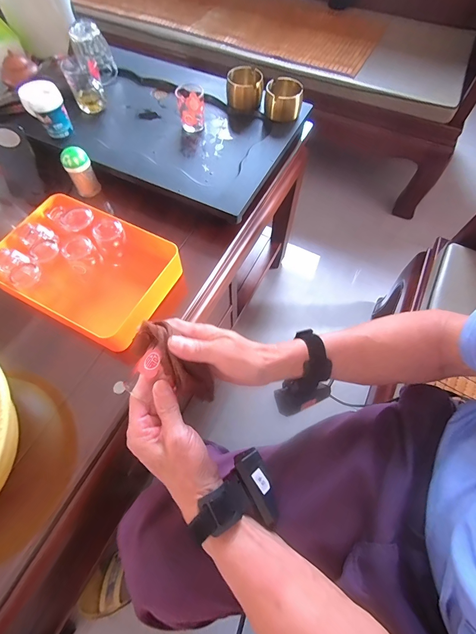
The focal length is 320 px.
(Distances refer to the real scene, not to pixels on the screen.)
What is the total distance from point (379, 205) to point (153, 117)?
1.02 m

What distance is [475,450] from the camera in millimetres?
323

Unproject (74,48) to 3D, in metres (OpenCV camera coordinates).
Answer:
(-0.351, -0.580, 0.680)

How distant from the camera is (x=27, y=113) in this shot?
651 millimetres

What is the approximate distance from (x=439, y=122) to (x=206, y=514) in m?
1.25

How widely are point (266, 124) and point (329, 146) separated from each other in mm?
690

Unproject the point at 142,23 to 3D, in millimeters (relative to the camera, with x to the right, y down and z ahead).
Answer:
(-367, -1121, 1207)

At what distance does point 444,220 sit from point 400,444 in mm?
1253

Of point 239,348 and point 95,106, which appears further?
point 95,106

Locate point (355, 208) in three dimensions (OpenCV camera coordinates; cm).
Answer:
(50.7, -46.8, 135.7)

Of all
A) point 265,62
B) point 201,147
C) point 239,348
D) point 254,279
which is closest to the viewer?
point 239,348

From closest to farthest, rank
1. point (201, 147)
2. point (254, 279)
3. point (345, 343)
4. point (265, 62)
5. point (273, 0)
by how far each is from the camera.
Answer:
point (345, 343) < point (201, 147) < point (254, 279) < point (265, 62) < point (273, 0)

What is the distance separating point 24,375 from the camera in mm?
543

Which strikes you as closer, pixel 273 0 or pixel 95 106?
pixel 95 106

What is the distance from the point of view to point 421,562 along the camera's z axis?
0.34 meters

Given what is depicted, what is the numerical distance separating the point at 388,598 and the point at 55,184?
2.637ft

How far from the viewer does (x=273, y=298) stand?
1202 mm

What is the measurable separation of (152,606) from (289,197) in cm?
94.4

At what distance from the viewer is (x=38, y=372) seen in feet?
1.82

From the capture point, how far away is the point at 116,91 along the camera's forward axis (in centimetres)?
76.2

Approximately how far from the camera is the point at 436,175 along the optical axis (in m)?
1.19

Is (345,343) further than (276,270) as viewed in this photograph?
No

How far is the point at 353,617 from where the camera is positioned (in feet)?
0.93
